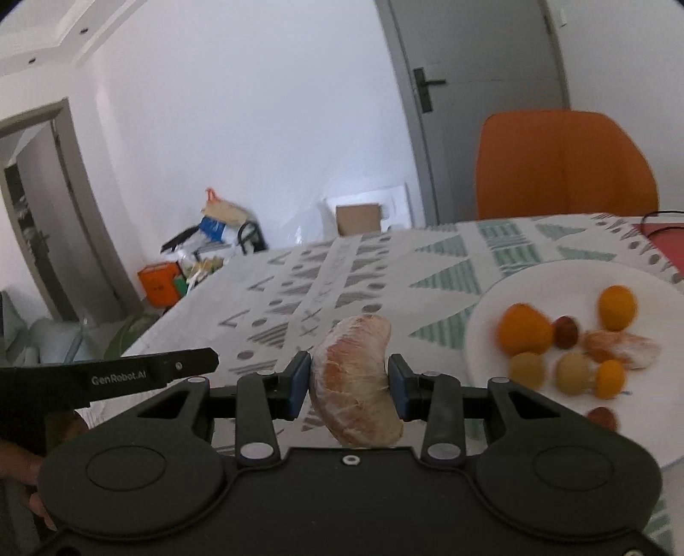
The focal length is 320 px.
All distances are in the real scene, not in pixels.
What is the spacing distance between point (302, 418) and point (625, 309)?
0.26 metres

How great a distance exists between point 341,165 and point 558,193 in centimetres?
125.0

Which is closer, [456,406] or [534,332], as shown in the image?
[456,406]

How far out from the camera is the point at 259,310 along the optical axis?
376 mm

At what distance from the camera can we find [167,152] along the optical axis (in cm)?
179.6

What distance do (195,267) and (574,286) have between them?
2.12 metres

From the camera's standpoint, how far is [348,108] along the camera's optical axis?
4.846ft

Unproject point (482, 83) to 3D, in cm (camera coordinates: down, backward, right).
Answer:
(-97.2, -124.1, 63.6)

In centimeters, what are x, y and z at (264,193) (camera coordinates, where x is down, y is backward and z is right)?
(-53.3, -182.3, -52.3)

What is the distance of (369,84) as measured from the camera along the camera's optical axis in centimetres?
138.7

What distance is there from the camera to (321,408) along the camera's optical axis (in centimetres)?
10.9

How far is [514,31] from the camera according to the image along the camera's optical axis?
104.8 centimetres

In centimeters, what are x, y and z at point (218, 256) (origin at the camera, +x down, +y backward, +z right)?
(-16.2, -185.7, -82.5)

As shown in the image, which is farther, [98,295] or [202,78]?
[98,295]

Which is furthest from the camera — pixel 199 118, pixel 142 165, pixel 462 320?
pixel 142 165

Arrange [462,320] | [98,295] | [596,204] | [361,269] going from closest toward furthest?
[462,320]
[361,269]
[596,204]
[98,295]

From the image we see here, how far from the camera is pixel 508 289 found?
9.29 inches

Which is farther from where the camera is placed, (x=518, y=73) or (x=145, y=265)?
(x=145, y=265)

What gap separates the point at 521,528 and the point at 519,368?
0.553ft

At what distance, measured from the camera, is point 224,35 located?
52.73 inches

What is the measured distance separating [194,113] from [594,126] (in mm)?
2035

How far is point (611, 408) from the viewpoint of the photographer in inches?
5.53

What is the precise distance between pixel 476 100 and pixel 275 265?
1.39 m
